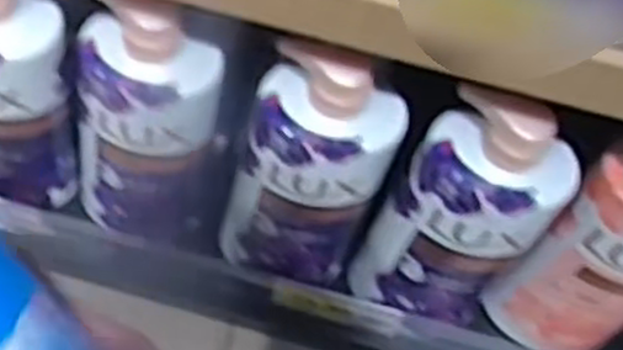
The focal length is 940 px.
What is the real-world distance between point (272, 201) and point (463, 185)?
5.29 inches

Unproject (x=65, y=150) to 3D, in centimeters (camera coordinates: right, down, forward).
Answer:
(-18.7, -1.9, 69.7)

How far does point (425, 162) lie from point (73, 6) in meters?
0.242

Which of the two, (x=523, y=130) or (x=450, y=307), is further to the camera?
(x=450, y=307)

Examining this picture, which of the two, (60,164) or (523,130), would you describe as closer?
(523,130)

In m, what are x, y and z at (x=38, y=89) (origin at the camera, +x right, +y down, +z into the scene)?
(-0.180, -0.057, 0.603)

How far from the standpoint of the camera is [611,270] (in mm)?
646

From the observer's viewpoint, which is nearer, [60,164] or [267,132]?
[267,132]

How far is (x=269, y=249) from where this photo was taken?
0.697m

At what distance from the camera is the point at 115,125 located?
596mm

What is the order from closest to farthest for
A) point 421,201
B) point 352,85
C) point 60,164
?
1. point 352,85
2. point 421,201
3. point 60,164

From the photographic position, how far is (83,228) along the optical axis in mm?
720

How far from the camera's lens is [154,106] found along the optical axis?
1.891ft

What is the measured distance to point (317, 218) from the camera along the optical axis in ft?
2.144

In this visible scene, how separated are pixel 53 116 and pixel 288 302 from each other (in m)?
0.229

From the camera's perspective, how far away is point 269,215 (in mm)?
659

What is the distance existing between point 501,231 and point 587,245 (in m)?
0.074

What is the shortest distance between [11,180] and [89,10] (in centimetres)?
18.3

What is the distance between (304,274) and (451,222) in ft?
0.502

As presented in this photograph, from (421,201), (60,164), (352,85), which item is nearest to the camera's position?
(352,85)

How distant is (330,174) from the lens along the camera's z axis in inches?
23.25

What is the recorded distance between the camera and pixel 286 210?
64.9cm

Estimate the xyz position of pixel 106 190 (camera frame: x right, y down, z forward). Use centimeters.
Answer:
(-15.3, 1.1, 68.8)
